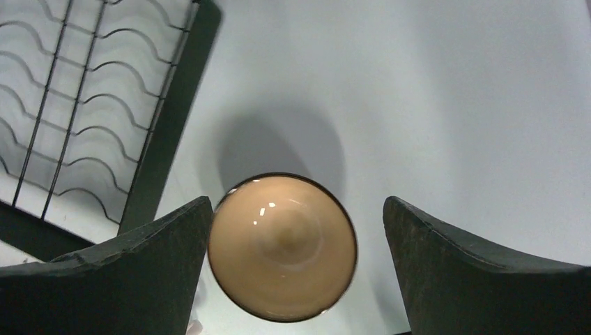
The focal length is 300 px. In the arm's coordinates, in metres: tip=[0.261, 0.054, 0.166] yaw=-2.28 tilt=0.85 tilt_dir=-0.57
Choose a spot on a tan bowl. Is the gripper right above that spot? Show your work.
Tan bowl: pixel (281, 250)
Spot straight below the gripper: (317, 183)
Offset right in the image ≈ -0.043 m
Offset up in the image ≈ -0.075 m
Image right, in the arm's axes = (cos(yaw), sin(yaw)) = (cos(-2.28), sin(-2.28)) = (-0.651, -0.759)
Image up, in the arm's axes = (-sin(yaw), cos(yaw)) = (0.759, -0.651)
Move = offset right × image right + offset up × image up = -0.043 × (-0.651, -0.759) + (-0.075) × (0.759, -0.651) = (-0.029, 0.081) m
Goal = tip + move = (0.261, 0.054) + (-0.029, 0.081) = (0.232, 0.135) m
Length of the move = √((-0.029)² + 0.081²) = 0.086 m
Lined up (within 0.02 m)? 0.086 ≥ 0.02, so no
